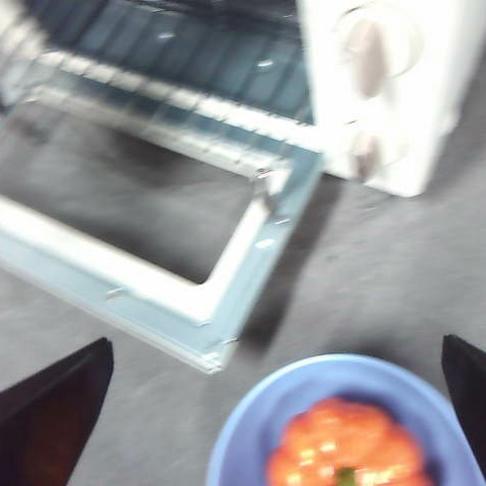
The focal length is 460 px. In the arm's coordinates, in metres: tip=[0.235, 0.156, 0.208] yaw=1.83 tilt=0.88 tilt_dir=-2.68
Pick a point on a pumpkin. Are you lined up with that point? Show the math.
Pumpkin: pixel (344, 452)
Going straight down, the gripper lands at: (333, 413)
Offset right in the picture ≈ 0.005 m
Offset up in the picture ≈ -0.018 m
Picture right, in the arm's axes = (cos(yaw), sin(yaw)) = (cos(1.83), sin(1.83)) = (-0.256, 0.967)
Picture up, in the arm's axes = (-sin(yaw), cos(yaw)) = (-0.967, -0.256)
Move = offset right × picture right + offset up × picture up = 0.005 × (-0.256, 0.967) + (-0.018) × (-0.967, -0.256) = (0.016, 0.009) m
Goal = tip + move = (0.235, 0.156) + (0.016, 0.009) = (0.251, 0.165) m
Distance to move = √(0.016² + 0.009²) = 0.018 m
Lined up (within 0.02 m)? 0.018 < 0.02, so yes
